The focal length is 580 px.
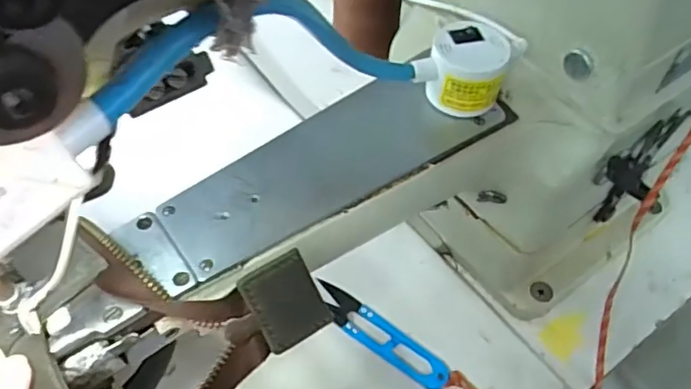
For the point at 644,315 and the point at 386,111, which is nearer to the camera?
the point at 386,111

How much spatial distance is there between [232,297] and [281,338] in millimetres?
26

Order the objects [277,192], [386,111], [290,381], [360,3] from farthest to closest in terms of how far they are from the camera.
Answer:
1. [360,3]
2. [290,381]
3. [386,111]
4. [277,192]

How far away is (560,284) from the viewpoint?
40.5cm

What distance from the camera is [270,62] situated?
0.52m

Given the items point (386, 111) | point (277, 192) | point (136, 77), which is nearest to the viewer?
point (136, 77)

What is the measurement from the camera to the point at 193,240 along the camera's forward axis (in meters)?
0.24

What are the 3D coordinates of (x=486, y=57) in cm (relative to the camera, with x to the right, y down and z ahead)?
(6.5, -6.3, 26.8)

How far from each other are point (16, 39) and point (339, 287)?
0.30 metres

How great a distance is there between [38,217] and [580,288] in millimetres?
369

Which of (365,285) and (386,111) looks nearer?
(386,111)

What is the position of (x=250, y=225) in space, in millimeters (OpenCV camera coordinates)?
(-41, 13, 249)

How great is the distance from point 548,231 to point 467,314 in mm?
73

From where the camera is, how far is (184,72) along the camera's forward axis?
203mm

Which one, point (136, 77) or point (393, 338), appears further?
point (393, 338)

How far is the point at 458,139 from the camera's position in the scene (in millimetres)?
281

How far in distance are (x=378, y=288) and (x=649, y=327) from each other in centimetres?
18.3

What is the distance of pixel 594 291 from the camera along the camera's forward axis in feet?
1.32

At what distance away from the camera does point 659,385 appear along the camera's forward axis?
573 mm

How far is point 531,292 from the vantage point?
394 millimetres

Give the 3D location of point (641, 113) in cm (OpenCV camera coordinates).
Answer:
(14.5, -4.0, 28.5)

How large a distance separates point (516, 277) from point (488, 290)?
30 mm

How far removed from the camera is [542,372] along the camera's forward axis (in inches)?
13.60
